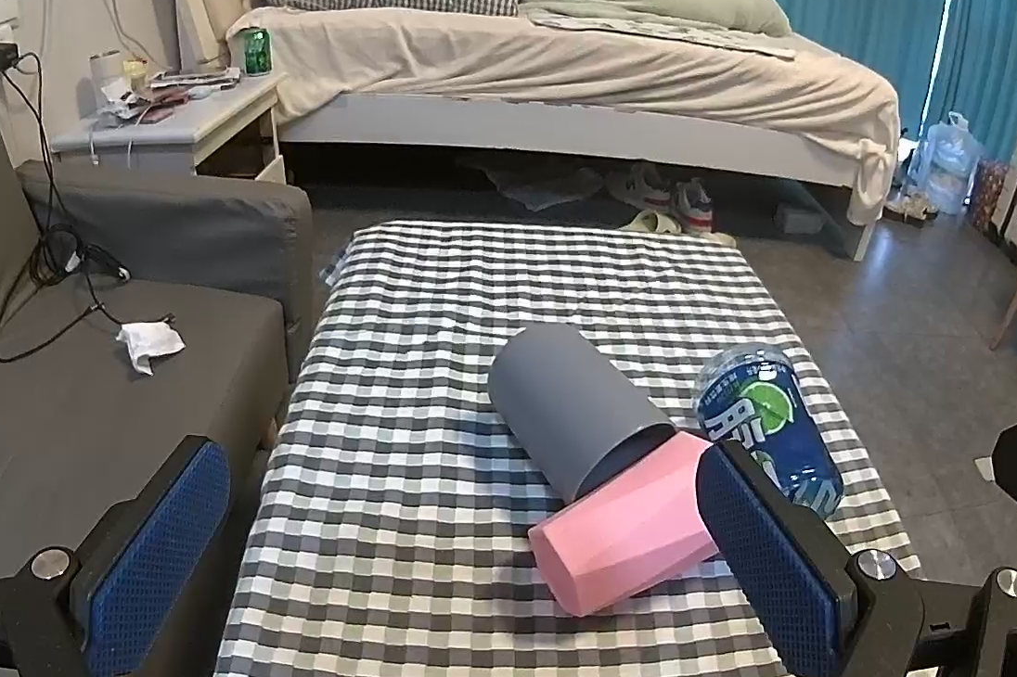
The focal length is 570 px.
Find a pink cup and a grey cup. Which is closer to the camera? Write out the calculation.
Pink cup: at (624, 541), depth: about 22.8 cm
Grey cup: at (574, 410), depth: about 28.4 cm
Comparison: 22.8 < 28.4
Answer: pink cup
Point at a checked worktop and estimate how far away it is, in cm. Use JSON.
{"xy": [408, 666], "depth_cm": 21.9}
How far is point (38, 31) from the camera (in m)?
0.859
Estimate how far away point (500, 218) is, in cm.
170.5
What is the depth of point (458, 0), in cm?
145.4
